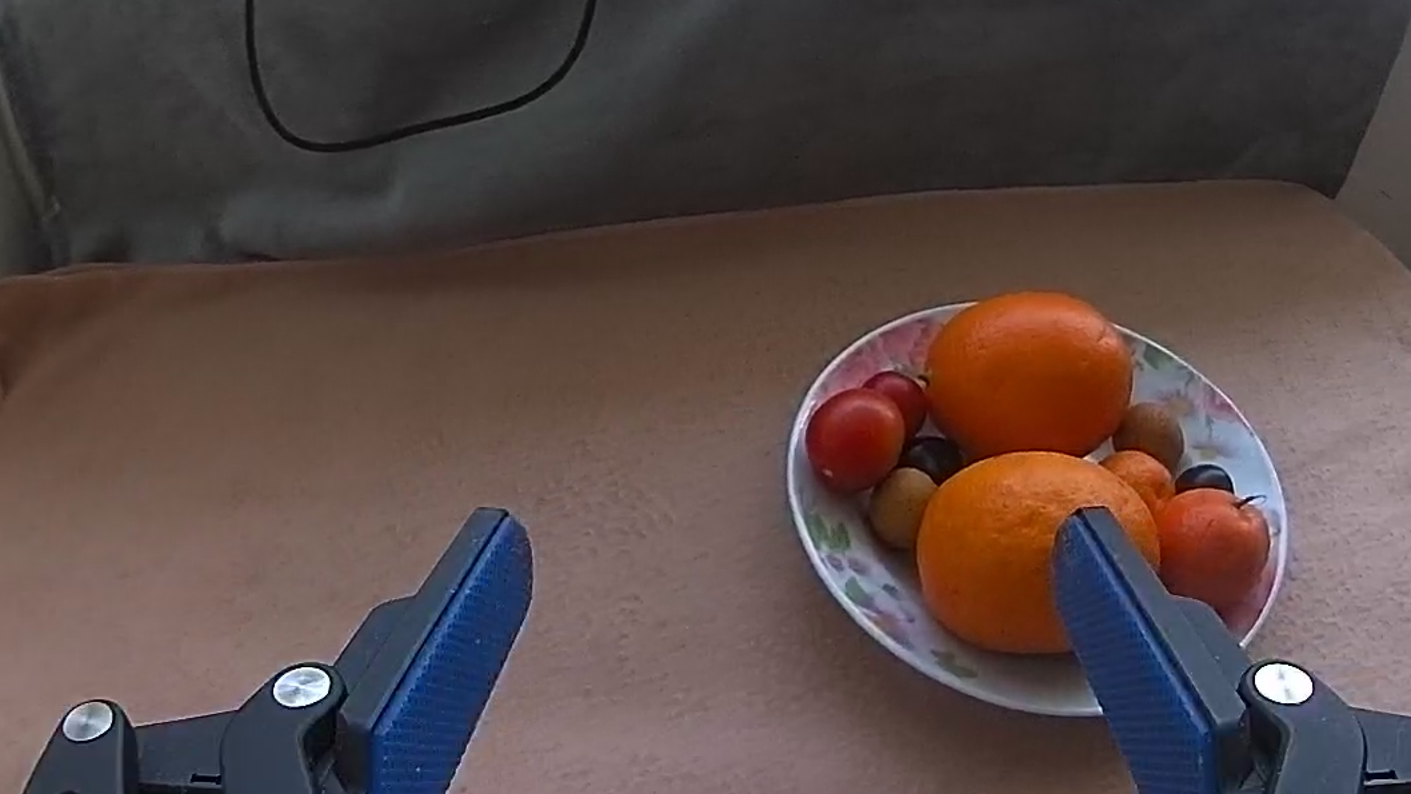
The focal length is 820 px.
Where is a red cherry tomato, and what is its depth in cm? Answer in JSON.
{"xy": [856, 434], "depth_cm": 25.3}
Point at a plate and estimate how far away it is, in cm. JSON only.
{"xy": [871, 578], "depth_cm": 24.1}
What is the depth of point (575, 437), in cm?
30.6
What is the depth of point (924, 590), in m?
0.226
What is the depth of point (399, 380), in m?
0.321
